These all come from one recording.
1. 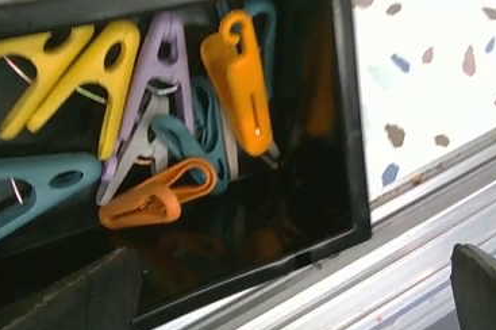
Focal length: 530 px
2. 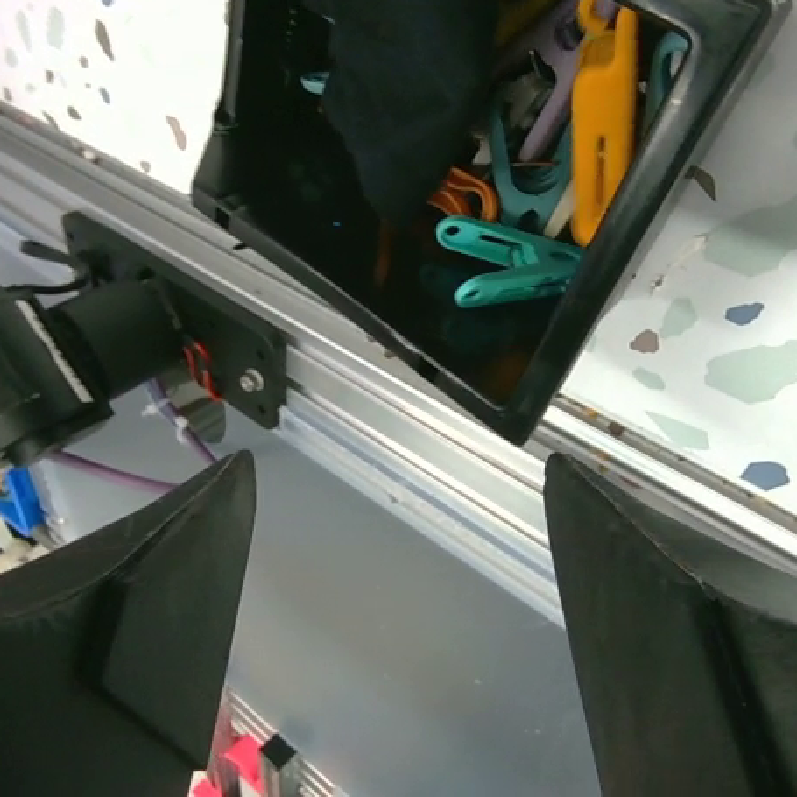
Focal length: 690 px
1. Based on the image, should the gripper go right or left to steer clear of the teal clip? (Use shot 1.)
Right.
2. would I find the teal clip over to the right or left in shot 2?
Right.
